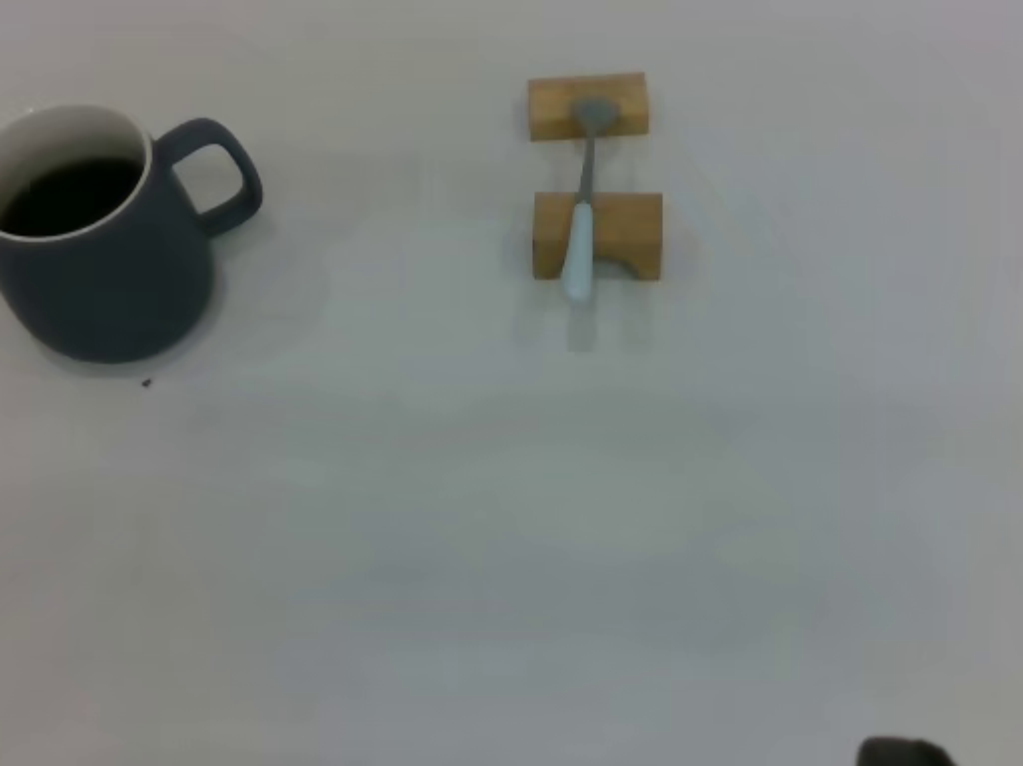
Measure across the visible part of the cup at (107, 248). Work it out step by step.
Real span ≈ 11.3 cm
Edges: (95, 363), (122, 114)
Span in pixels = sqrt((122 - 95)^2 + (363 - 114)^2) = 250 px
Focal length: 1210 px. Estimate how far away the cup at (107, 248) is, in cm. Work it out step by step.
Distance = focal length * real span / span in pixels = 1210 * 11.3 / 250 = 54.7 cm
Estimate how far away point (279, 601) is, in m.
0.509
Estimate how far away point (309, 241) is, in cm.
59.8
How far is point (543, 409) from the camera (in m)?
0.552
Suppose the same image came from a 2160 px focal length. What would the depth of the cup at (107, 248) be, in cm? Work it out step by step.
Distance = focal length * real span / span in pixels = 2160 * 11.3 / 250 = 97.6 cm
